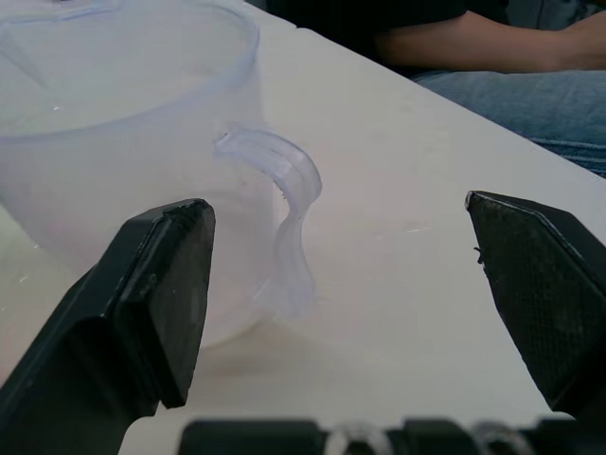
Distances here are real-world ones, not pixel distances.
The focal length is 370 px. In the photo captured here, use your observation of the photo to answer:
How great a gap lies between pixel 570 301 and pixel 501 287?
0.019 meters

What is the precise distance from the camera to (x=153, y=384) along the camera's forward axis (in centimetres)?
6.4

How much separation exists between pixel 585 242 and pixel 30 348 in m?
0.091

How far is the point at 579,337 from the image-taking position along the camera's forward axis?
0.197ft

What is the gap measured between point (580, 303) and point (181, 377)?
0.069 metres

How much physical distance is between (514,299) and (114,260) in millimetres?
77

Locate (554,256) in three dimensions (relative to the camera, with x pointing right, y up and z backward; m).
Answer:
(0.044, -0.005, -0.066)

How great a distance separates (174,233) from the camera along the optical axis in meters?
0.070

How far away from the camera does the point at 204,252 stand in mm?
84

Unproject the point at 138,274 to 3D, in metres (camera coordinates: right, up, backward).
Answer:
(-0.027, -0.008, -0.061)

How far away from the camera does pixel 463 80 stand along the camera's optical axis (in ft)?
1.791

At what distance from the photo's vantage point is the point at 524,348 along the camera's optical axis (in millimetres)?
72

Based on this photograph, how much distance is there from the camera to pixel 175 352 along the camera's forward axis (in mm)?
66

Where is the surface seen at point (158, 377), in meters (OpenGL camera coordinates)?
(-0.025, -0.026, -0.064)

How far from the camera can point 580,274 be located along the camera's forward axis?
0.060 metres

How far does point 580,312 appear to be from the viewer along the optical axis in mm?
60

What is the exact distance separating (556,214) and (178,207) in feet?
0.254
